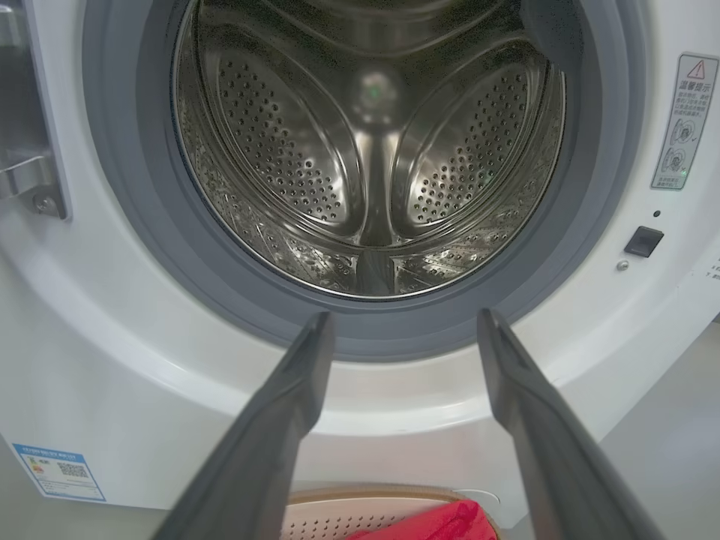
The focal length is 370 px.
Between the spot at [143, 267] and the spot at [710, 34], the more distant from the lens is the spot at [143, 267].
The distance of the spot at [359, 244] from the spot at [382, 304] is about 11.5 in.
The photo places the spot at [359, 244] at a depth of 24.5 in.
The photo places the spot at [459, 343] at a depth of 11.8 in.
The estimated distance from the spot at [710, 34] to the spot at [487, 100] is 12.8 in.
